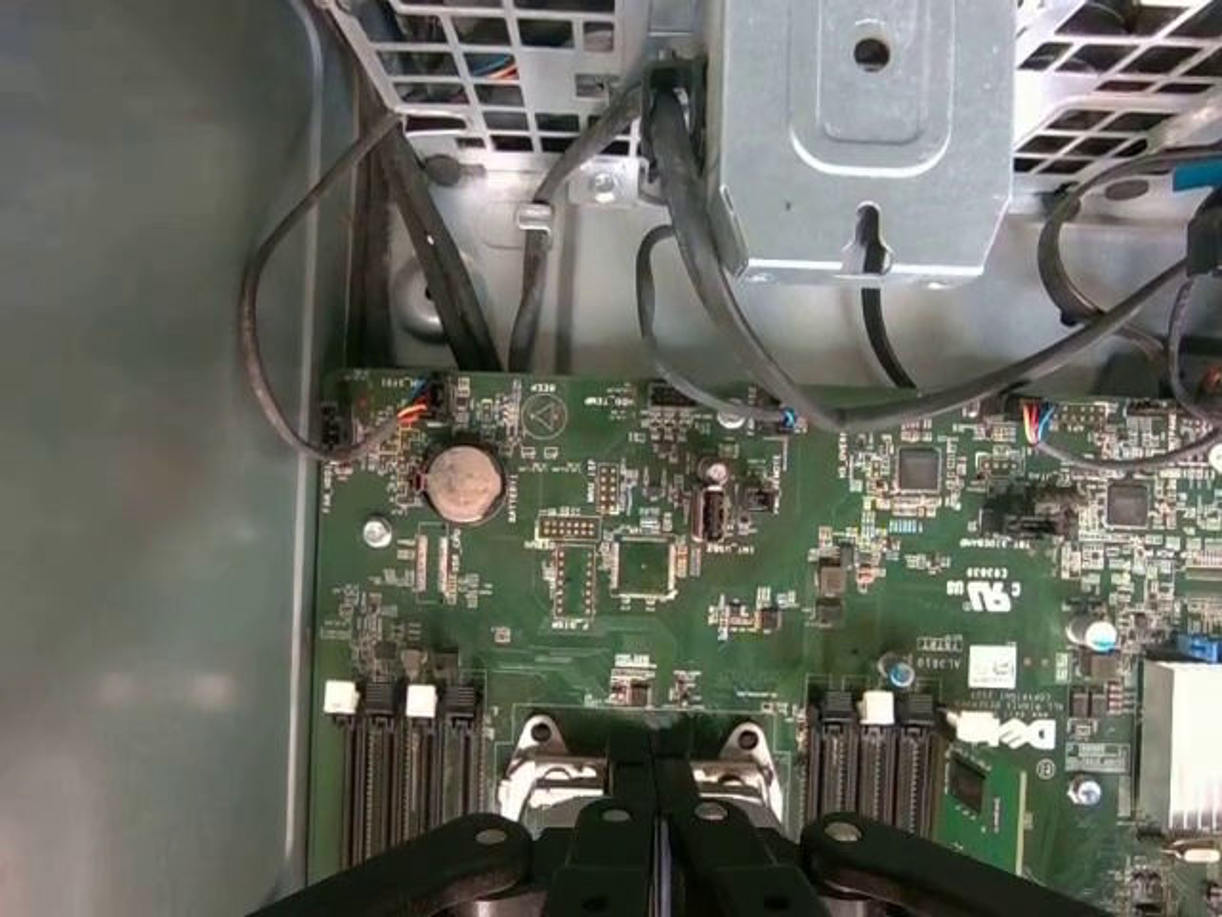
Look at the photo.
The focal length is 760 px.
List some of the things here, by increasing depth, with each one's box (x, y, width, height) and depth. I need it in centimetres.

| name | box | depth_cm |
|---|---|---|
| silver metal bracket | [706, 0, 310, 285] | 12.3 |
| black cable | [649, 92, 531, 340] | 13.5 |
| black cable | [508, 86, 134, 287] | 17.3 |
| silver metal bracket | [496, 714, 289, 115] | 19.0 |
| black cable | [1037, 145, 185, 224] | 19.2 |
| blue connector | [1174, 632, 48, 33] | 19.6 |
| black cable | [1037, 277, 185, 195] | 19.6 |
| black memory slot | [855, 726, 42, 97] | 19.9 |
| black memory slot | [894, 693, 44, 144] | 20.0 |
| black memory slot | [340, 718, 29, 149] | 20.1 |
| black memory slot | [441, 686, 42, 134] | 20.1 |
| black memory slot | [806, 692, 53, 128] | 20.2 |
| black memory slot | [363, 718, 32, 142] | 20.2 |
| black square chip | [1106, 483, 43, 44] | 20.4 |
| black square chip | [897, 447, 44, 44] | 20.5 |
| green circuit board | [309, 371, 913, 542] | 20.5 |
| black cable | [861, 245, 55, 145] | 20.8 |
| black cable | [376, 132, 126, 241] | 21.3 |

